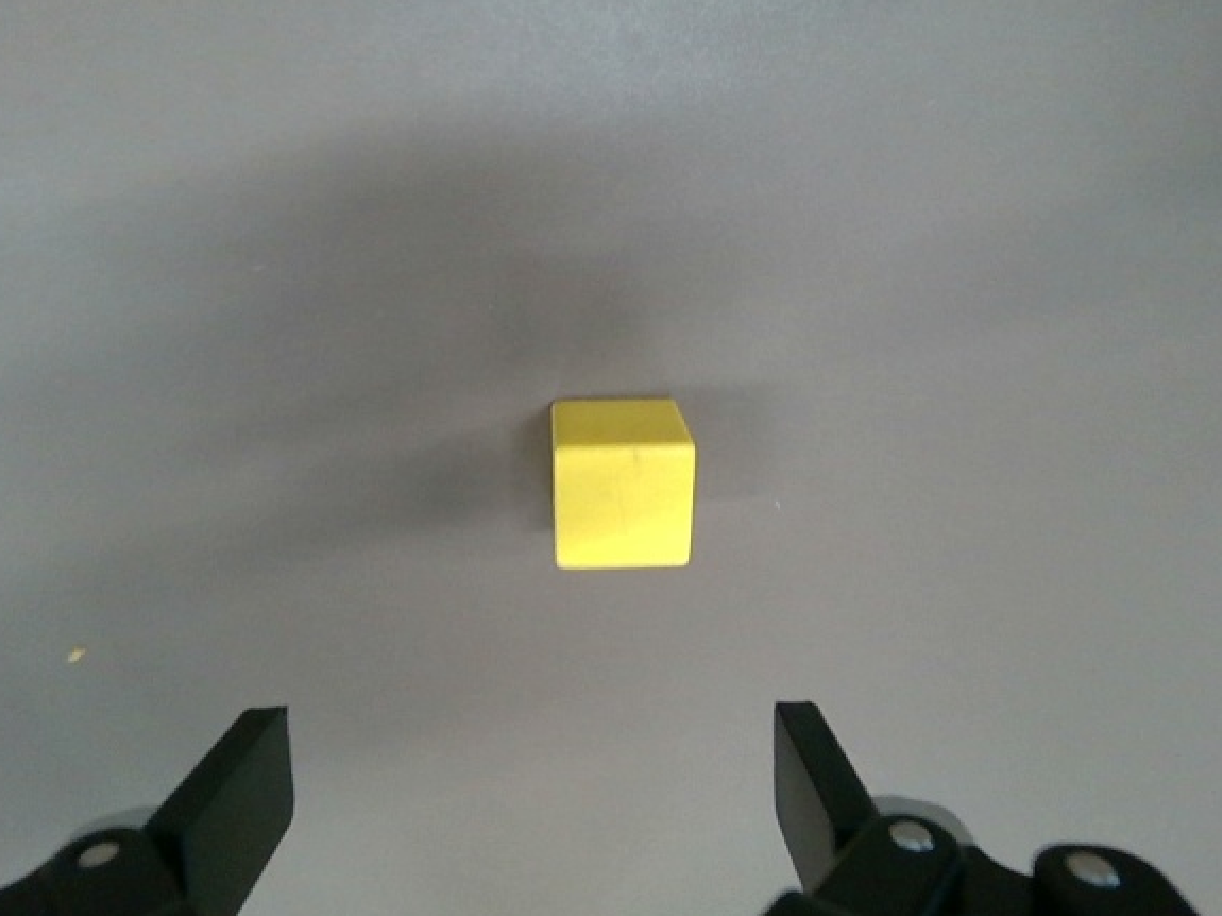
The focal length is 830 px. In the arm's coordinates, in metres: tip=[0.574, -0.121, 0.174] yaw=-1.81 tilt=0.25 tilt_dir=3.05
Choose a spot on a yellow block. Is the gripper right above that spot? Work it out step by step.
Yellow block: at (621, 449)
Where the gripper would land: (538, 413)
Offset right in the image: about 0.029 m
Offset up in the image: about 0.003 m
Image right, in the arm's axes = (cos(yaw), sin(yaw)) = (cos(-1.81), sin(-1.81)) = (-0.237, -0.972)
Image up, in the arm's axes = (-sin(yaw), cos(yaw)) = (0.972, -0.237)
Move = offset right * image right + offset up * image up = 0.029 * (-0.237, -0.972) + 0.003 * (0.972, -0.237) = (-0.004, -0.029) m
New position = tip + move = (0.574, -0.121) + (-0.004, -0.029) = (0.570, -0.150) m
Length of the move = sqrt((-0.004)^2 + (-0.029)^2) = 0.029 m
Lined up (within 0.02 m)? 0.029 >= 0.02, so no
